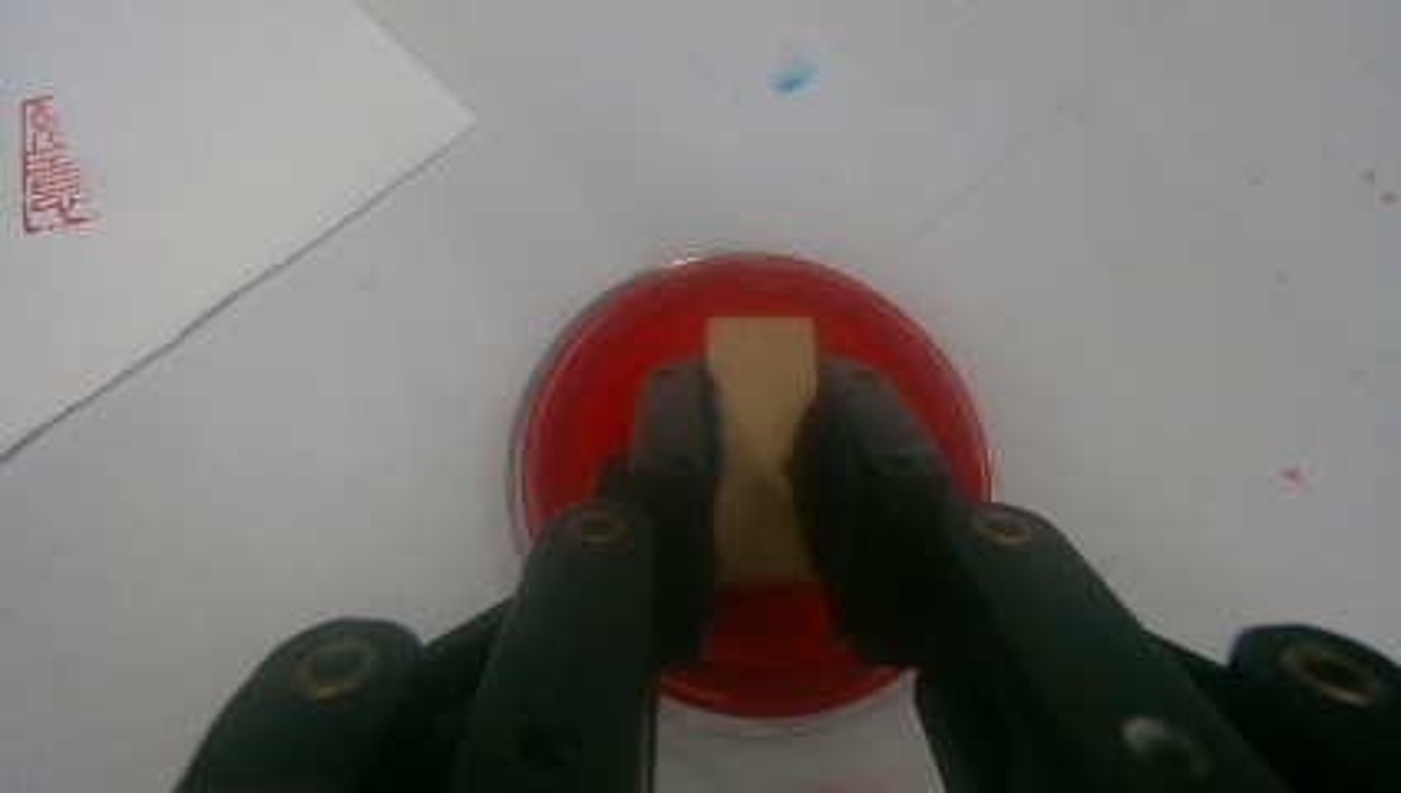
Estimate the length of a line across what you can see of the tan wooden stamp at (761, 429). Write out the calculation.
Real span ≈ 3.7 cm
Edge pixels: (761, 318), (761, 586)
Span in pixels = 586 - 318 = 268 px
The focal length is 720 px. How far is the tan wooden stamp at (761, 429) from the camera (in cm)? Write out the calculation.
Distance from the camera = focal length * real span / span in pixels = 720 * 3.7 / 268 = 9.9 cm
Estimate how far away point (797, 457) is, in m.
0.097
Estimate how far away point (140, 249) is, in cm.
13.5
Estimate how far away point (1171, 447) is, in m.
0.139
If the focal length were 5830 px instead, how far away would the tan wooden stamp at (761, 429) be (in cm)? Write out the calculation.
Distance from the camera = focal length * real span / span in pixels = 5830 * 3.7 / 268 = 80.5 cm
